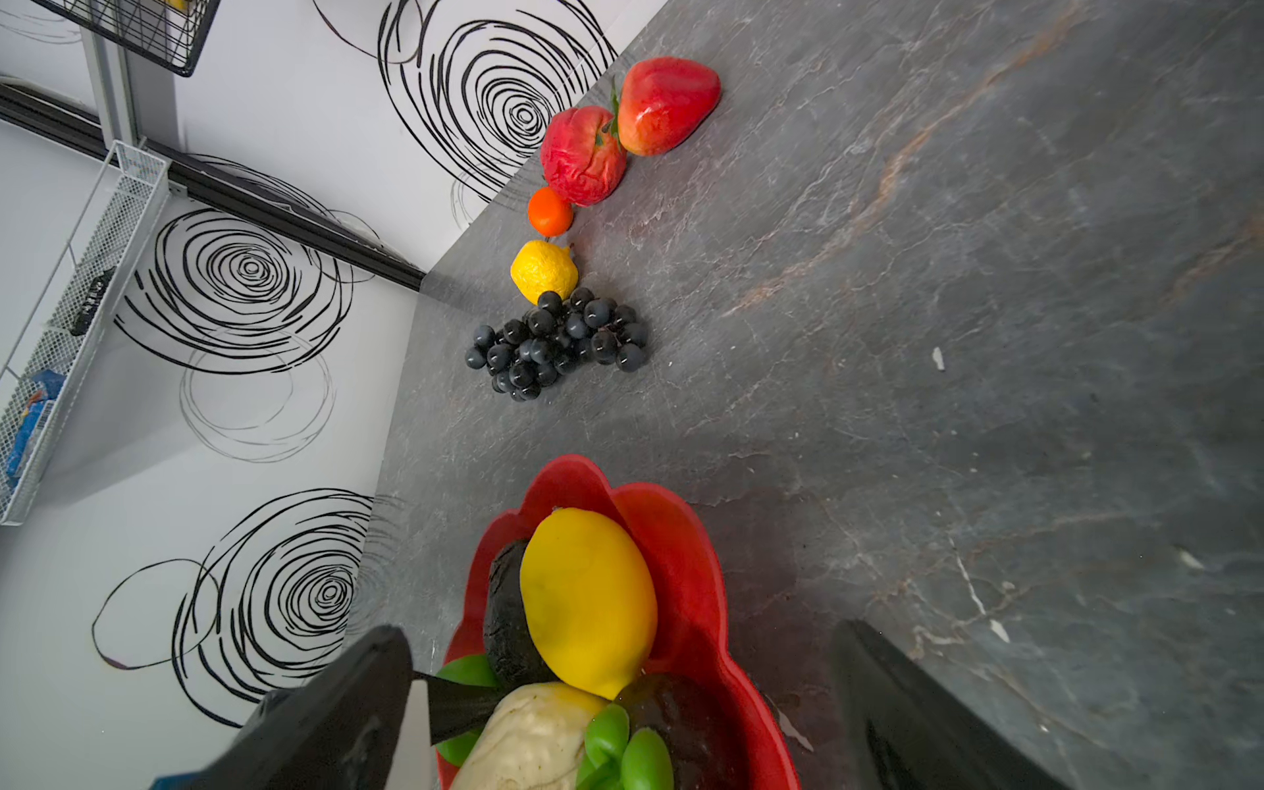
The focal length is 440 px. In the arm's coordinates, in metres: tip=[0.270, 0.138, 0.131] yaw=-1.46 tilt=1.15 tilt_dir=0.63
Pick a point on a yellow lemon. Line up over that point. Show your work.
Yellow lemon: pixel (590, 602)
Spot straight below the gripper: (858, 637)
Error right in the picture ≈ -0.095 m
Error up in the picture ≈ 0.012 m
Picture right, in the arm's axes = (cos(yaw), sin(yaw)) = (cos(-1.46), sin(-1.46)) = (0.111, -0.994)
Picture up, in the arm's axes = (-sin(yaw), cos(yaw)) = (0.994, 0.111)
Move = error right · picture right + error up · picture up = -0.095 · (0.111, -0.994) + 0.012 · (0.994, 0.111) = (0.001, 0.096) m
Goal = tip + move = (0.270, 0.138) + (0.001, 0.096) = (0.271, 0.234) m
Distance to move = √(0.001² + 0.096²) = 0.096 m
Lined up before moving (within 0.02 m)? 0.096 ≥ 0.02, so no
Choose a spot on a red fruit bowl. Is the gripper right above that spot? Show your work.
Red fruit bowl: pixel (656, 517)
Spot straight below the gripper: (858, 637)
Error right in the picture ≈ -0.066 m
Error up in the picture ≈ 0.047 m
Picture right, in the arm's axes = (cos(yaw), sin(yaw)) = (cos(-1.46), sin(-1.46)) = (0.111, -0.994)
Picture up, in the arm's axes = (-sin(yaw), cos(yaw)) = (0.994, 0.111)
Move = error right · picture right + error up · picture up = -0.066 · (0.111, -0.994) + 0.047 · (0.994, 0.111) = (0.039, 0.071) m
Goal = tip + move = (0.270, 0.138) + (0.039, 0.071) = (0.309, 0.209) m
Distance to move = √(0.039² + 0.071²) = 0.081 m
Lined up (within 0.02 m)? 0.081 ≥ 0.02, so no
